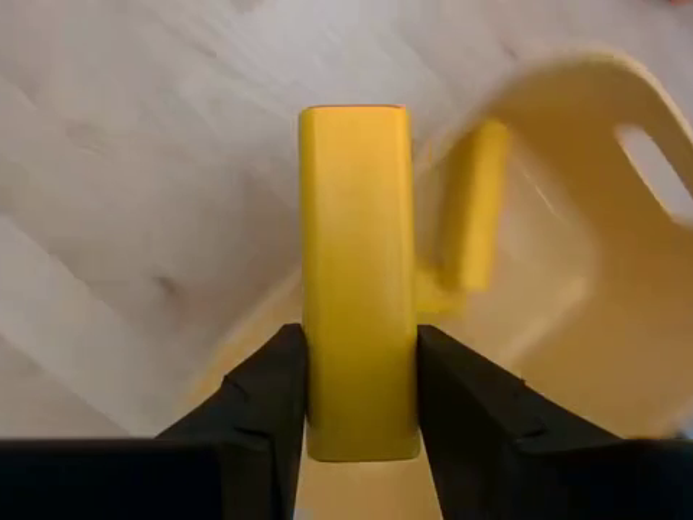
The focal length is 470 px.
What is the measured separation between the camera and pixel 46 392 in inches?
8.75

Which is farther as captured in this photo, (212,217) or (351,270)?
(212,217)

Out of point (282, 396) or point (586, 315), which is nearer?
point (282, 396)

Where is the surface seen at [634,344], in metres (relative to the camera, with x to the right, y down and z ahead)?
(0.132, 0.039, 0.222)

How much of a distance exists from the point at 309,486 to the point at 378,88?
19.0cm

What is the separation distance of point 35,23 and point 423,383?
0.224 m

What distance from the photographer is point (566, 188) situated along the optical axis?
0.768 feet

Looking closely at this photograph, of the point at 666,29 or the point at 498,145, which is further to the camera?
the point at 666,29

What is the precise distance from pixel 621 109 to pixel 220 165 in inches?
6.45

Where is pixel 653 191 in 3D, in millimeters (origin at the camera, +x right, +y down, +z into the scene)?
(121, -27, 193)

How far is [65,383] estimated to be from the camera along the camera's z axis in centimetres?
22.3

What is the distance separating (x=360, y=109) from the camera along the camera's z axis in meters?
0.098

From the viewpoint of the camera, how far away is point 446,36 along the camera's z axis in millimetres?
227

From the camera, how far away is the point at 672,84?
25.1 cm

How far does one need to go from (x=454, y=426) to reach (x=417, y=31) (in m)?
0.202

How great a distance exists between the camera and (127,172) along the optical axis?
0.695 feet

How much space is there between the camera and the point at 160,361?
23.0cm
